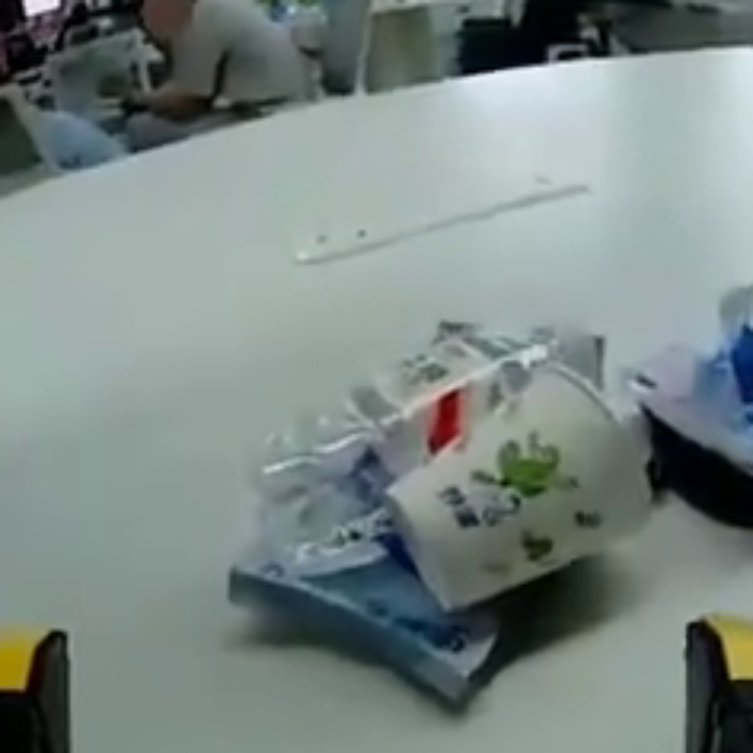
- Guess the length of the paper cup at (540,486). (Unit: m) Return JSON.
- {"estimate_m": 0.087}
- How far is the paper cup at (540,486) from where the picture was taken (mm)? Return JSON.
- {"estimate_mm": 221}
